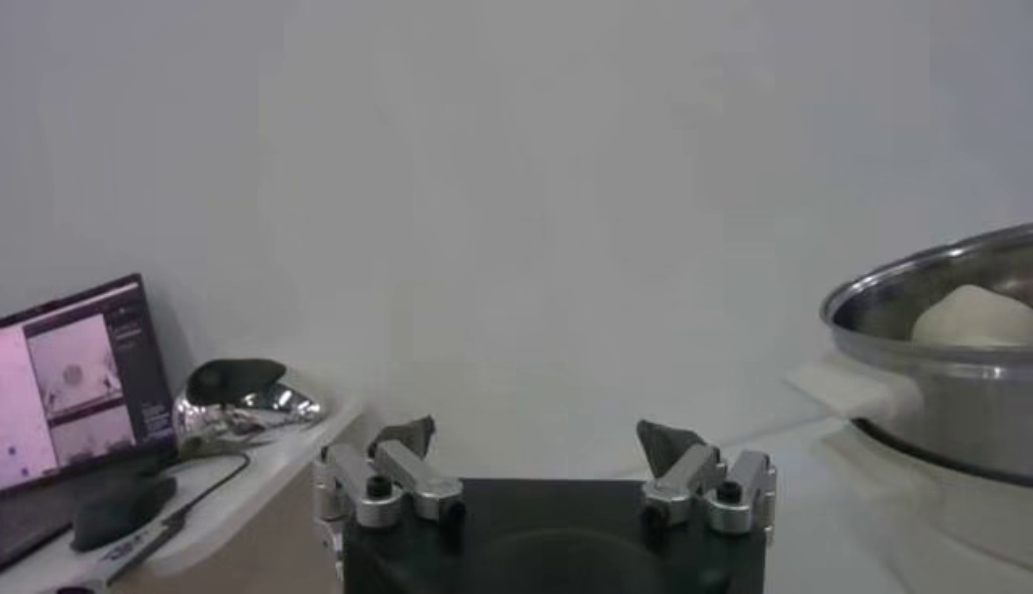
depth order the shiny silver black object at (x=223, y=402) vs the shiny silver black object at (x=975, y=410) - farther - the shiny silver black object at (x=223, y=402)
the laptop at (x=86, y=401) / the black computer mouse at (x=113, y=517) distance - 37.2 centimetres
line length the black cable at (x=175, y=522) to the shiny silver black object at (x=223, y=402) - 26.5 centimetres
